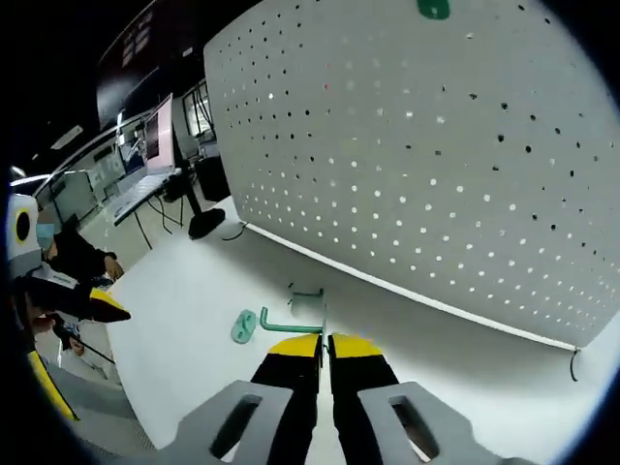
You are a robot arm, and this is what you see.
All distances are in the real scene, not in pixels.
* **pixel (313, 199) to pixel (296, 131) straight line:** 8.5 cm
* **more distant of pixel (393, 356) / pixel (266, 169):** pixel (266, 169)
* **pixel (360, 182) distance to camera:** 19.6 cm
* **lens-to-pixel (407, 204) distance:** 17.9 cm
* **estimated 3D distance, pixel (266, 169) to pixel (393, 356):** 28.5 cm
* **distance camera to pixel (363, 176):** 19.1 cm
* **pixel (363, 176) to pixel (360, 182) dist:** 0.7 cm
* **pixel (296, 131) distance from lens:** 20.3 cm
